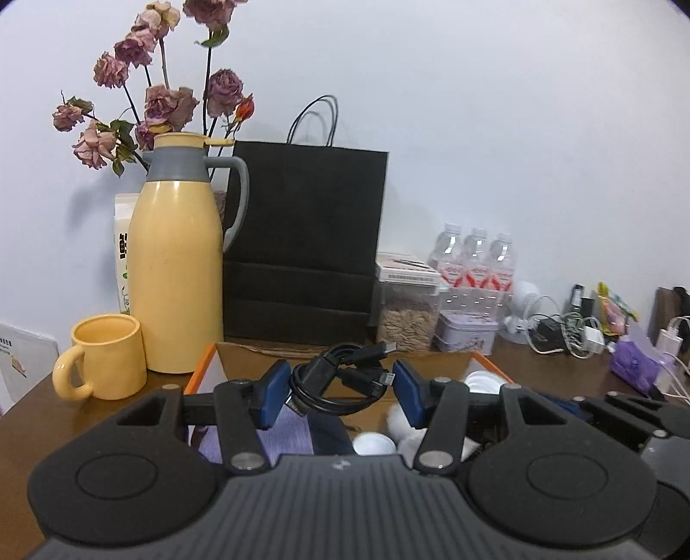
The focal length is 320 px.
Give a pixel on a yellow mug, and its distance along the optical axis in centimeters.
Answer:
[105, 357], 28.3 centimeters

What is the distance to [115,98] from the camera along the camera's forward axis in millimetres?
494

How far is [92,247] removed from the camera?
0.576 metres

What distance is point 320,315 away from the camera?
1.739 ft

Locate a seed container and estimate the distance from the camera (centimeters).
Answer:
[408,301], 52.6 centimeters

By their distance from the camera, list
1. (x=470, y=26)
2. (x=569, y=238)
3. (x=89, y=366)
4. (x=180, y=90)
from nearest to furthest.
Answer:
(x=89, y=366), (x=180, y=90), (x=470, y=26), (x=569, y=238)

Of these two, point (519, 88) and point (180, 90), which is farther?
point (519, 88)

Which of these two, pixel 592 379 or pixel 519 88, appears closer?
pixel 592 379

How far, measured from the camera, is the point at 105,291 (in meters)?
0.603

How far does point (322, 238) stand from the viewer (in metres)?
0.507

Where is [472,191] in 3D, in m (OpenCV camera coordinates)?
(0.271, -0.202, 0.615)

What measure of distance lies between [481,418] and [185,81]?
729 millimetres

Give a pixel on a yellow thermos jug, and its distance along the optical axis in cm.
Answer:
(177, 275), 35.8 cm

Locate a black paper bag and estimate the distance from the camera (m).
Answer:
(304,245), 0.509 m

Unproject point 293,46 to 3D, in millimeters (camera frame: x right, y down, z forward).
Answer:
(-101, -487, 510)

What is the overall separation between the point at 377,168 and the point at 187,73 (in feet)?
1.502

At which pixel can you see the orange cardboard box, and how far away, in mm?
[202,370], 281 mm

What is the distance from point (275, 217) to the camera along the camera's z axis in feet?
1.639

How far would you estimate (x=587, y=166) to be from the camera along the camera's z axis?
2.009 ft

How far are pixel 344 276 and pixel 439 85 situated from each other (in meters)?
0.448

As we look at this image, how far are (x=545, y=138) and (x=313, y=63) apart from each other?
0.548 meters

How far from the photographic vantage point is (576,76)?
548mm

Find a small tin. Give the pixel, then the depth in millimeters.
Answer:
(466,338), 542 millimeters
